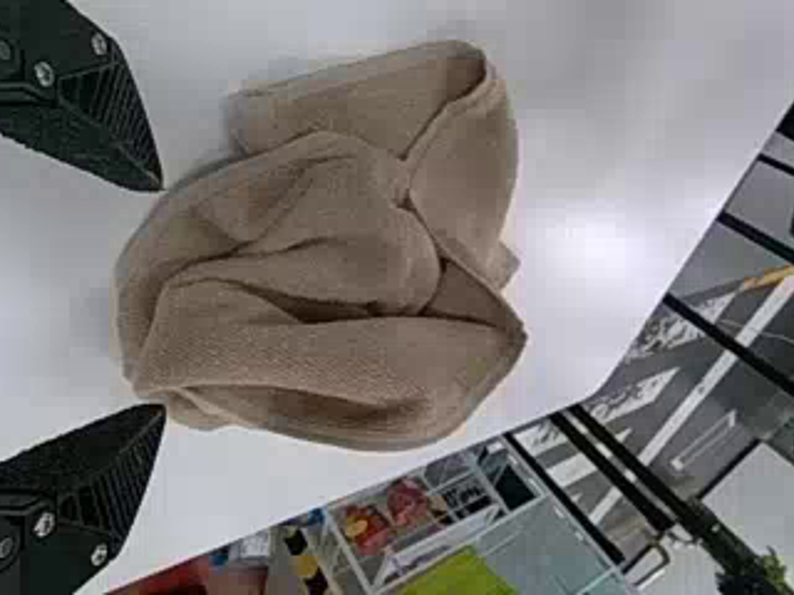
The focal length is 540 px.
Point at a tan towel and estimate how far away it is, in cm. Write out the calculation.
Pixel: (323, 328)
Edge pixels: (310, 76), (327, 443)
Apparent size = √((327 - 310)² + (443 - 76)²) = 367 px
Real size ≈ 18.0 cm
Depth = focal length × real size / apparent size = 540 × 18.0 / 367 = 26.5 cm
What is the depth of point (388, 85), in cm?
29.5
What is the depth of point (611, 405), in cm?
393.8
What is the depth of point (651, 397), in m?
4.415
